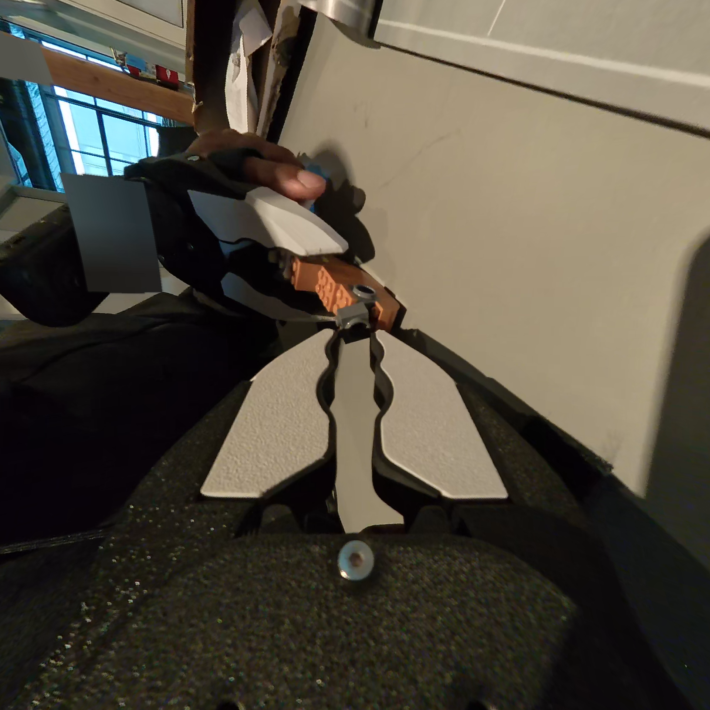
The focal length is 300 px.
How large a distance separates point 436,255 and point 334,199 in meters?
0.120

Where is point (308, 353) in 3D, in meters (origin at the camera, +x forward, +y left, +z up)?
(0.108, 0.017, 0.000)

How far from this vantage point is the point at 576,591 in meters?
0.050

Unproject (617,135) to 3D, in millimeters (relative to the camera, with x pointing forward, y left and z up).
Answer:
(74, -65, 54)

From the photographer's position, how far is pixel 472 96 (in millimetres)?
110

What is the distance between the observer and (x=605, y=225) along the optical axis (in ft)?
0.251

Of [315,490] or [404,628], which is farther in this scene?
[315,490]

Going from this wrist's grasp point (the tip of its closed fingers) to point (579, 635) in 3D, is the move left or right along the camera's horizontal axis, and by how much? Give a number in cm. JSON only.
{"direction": "right", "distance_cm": 3.2}

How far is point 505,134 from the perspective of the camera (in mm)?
99

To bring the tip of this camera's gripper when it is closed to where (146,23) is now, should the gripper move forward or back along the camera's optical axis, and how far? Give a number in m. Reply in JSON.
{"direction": "forward", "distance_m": 4.206}

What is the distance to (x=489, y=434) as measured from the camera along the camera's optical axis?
78 millimetres

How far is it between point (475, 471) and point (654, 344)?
0.051 m

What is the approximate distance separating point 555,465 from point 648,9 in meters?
0.111

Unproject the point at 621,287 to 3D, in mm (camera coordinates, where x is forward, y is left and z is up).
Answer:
(74, -66, 17)

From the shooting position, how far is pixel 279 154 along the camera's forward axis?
0.190 metres

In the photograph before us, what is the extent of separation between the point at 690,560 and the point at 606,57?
0.386 feet

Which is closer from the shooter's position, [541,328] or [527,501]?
[527,501]

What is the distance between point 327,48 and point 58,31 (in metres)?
5.877

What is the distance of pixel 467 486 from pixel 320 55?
0.301m

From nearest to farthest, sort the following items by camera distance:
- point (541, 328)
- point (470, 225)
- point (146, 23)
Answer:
point (541, 328) < point (470, 225) < point (146, 23)

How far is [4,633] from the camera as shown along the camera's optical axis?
6.46 inches

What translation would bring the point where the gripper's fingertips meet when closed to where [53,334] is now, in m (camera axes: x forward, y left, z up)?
(0.153, 0.300, 0.011)

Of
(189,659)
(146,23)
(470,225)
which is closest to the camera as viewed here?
(189,659)

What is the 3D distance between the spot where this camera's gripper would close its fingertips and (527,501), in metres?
0.098

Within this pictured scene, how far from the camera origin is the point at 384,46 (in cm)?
15.4

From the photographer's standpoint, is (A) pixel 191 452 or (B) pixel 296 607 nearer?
(B) pixel 296 607

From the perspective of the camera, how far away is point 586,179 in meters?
0.080
